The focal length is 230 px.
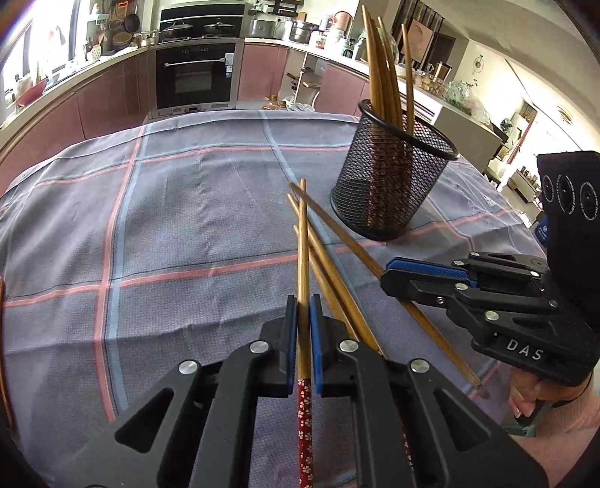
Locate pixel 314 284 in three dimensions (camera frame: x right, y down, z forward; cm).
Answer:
(0.8, 2.8, 15.7)

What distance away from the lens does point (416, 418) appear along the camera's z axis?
4.8 centimetres

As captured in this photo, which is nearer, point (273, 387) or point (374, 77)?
point (273, 387)

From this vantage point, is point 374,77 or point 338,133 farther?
point 338,133

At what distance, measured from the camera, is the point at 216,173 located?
0.675 feet

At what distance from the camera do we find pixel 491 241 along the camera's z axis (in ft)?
0.777

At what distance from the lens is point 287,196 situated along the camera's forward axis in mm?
207

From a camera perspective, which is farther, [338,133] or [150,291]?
[338,133]

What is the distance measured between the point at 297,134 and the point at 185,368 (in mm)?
293

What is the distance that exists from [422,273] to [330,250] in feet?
0.249

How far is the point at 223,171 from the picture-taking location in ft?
0.688

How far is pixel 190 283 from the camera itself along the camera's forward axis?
136 mm

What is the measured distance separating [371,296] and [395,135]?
0.112 meters

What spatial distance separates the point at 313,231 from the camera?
0.183 metres

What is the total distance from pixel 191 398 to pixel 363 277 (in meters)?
0.142

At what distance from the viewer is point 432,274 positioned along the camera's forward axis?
0.388 ft

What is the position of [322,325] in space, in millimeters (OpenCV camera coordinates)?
(9, 35, 95)

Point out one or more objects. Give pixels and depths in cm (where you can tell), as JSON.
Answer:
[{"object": "black mesh cup", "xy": [390, 180]}, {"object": "oven", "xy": [195, 75], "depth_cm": 157.6}]
